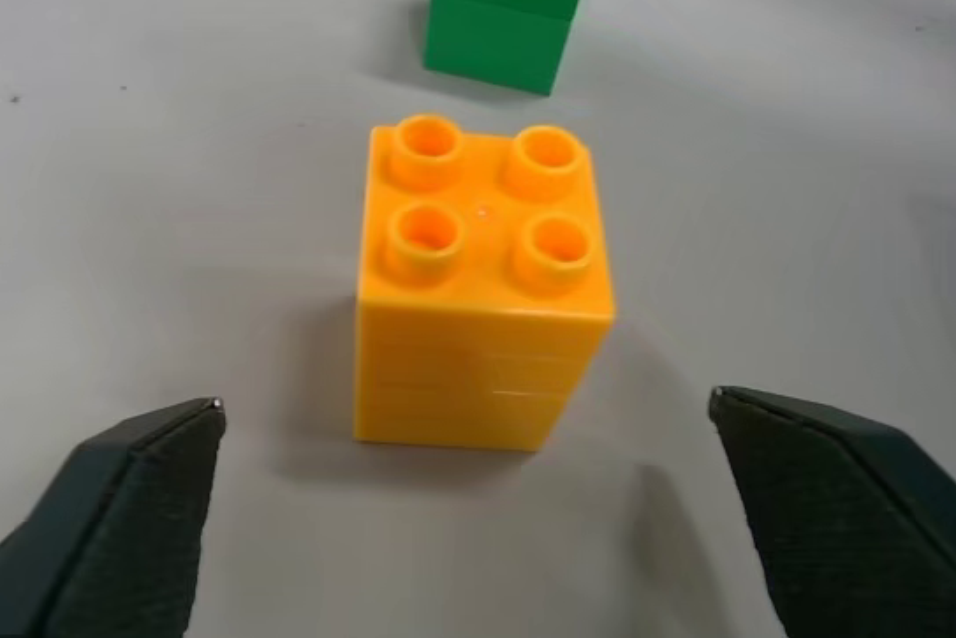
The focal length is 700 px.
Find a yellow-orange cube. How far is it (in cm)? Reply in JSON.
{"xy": [485, 279], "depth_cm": 8.7}
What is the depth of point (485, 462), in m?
0.112
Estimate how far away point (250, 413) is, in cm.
11.2
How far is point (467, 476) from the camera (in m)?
0.110
